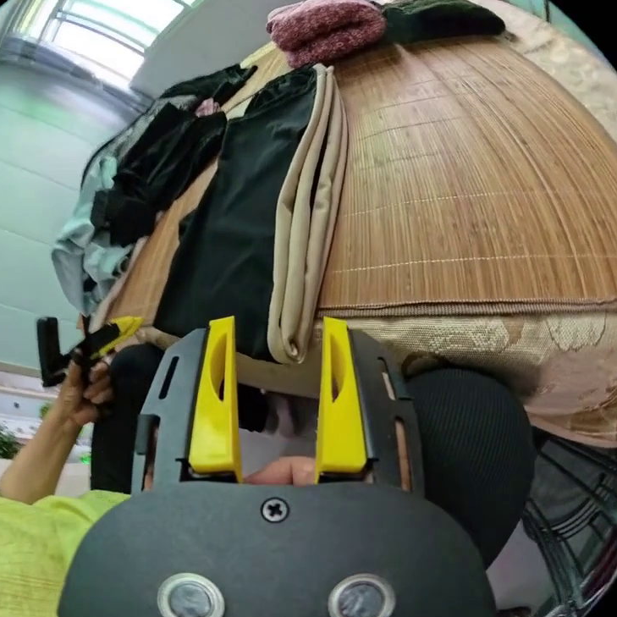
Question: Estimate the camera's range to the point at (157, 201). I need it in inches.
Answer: 21.9 inches

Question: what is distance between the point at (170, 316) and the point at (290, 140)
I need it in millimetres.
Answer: 330 millimetres

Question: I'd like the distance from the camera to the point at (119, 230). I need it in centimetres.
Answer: 55.0 centimetres

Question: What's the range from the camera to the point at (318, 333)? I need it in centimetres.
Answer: 21.5 centimetres

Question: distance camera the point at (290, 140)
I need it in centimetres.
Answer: 31.1 centimetres

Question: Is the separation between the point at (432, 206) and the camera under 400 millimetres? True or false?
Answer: True

